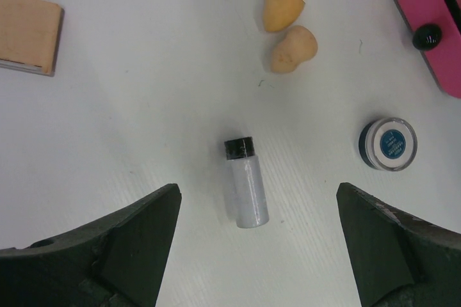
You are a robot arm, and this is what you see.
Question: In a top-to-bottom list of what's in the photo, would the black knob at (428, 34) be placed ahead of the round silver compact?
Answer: yes

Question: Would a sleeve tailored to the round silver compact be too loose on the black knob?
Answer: yes

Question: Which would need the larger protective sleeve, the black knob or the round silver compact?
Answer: the round silver compact

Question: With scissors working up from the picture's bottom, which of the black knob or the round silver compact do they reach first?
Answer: the round silver compact

